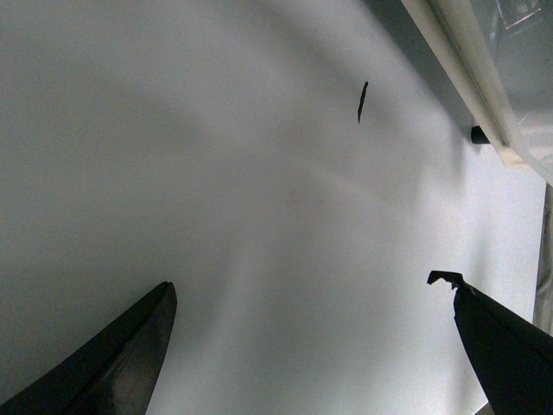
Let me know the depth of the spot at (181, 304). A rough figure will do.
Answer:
10 centimeters.
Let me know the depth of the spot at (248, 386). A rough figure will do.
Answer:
12 centimeters.
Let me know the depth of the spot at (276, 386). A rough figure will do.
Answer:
13 centimeters.
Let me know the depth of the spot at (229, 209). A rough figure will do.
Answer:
11 centimeters.
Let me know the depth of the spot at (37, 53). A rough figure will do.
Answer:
7 centimeters.
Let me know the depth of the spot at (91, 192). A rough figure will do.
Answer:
8 centimeters.
